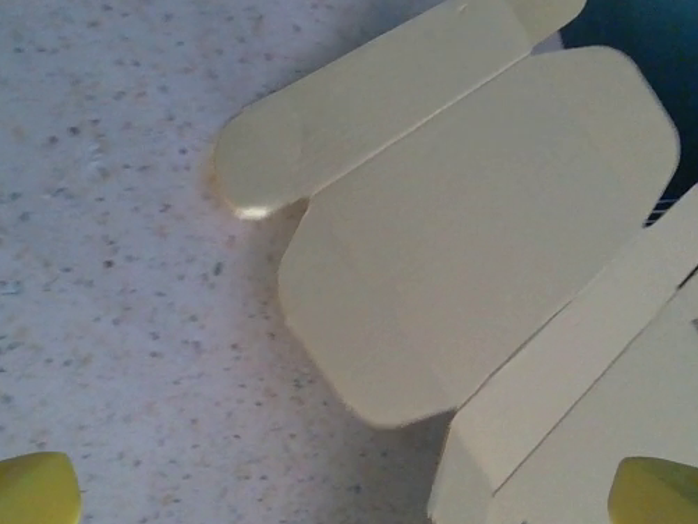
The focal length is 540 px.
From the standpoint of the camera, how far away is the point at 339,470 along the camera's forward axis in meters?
0.25

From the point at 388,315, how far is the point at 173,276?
78 mm

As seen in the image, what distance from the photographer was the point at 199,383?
0.18 metres

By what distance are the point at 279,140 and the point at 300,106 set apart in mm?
16

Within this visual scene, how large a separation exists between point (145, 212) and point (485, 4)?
0.17m

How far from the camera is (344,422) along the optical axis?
0.824 feet

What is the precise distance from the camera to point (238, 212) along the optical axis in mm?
189

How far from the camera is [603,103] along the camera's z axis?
0.828 feet

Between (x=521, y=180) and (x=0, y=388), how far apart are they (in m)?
0.20

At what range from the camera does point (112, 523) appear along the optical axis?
0.16m

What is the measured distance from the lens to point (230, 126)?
0.19 metres

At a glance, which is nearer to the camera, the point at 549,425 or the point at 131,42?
the point at 131,42

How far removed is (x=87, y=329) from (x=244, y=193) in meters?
0.07

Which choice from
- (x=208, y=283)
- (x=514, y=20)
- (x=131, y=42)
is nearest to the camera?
(x=131, y=42)

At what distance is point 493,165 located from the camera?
22.7 centimetres

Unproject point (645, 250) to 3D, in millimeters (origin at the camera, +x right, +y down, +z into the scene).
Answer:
(143, -6, 265)

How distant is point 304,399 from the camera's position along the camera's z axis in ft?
0.75

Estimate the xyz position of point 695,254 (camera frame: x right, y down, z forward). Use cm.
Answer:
(18.1, -0.4, 28.6)

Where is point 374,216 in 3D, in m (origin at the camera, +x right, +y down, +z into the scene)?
(0.009, -0.017, 0.204)

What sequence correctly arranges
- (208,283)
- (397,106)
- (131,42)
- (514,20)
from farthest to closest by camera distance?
(514,20) → (397,106) → (208,283) → (131,42)

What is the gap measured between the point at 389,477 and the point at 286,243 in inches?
5.68

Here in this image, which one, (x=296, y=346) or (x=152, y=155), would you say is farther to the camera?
(x=296, y=346)

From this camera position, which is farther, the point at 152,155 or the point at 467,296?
the point at 467,296
